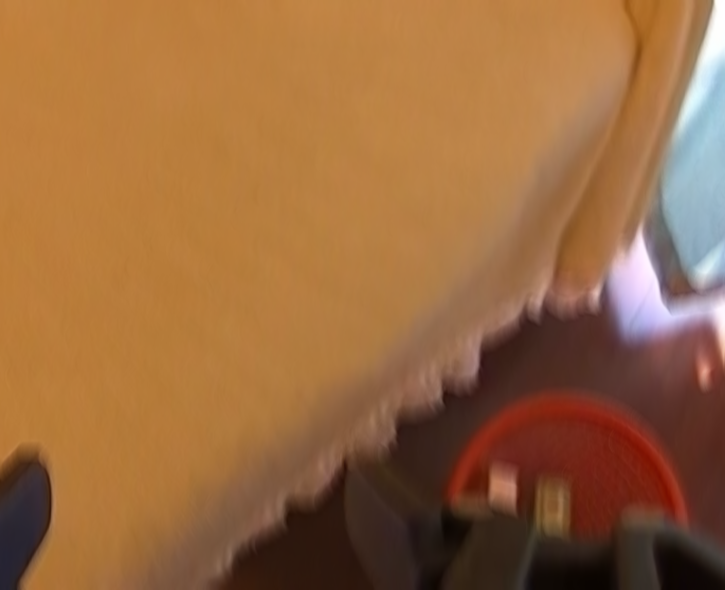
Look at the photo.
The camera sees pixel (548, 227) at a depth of 48.9 cm.
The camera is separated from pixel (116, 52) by 33.6 cm.
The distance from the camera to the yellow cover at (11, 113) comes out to 30.6 cm.
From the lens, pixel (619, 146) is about 52.9 cm away.
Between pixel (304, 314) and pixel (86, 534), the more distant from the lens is pixel (304, 314).
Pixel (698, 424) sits 79.9 cm from the camera.
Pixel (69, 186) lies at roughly 29.8 cm from the camera.
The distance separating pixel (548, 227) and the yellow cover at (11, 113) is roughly 32.3 cm.
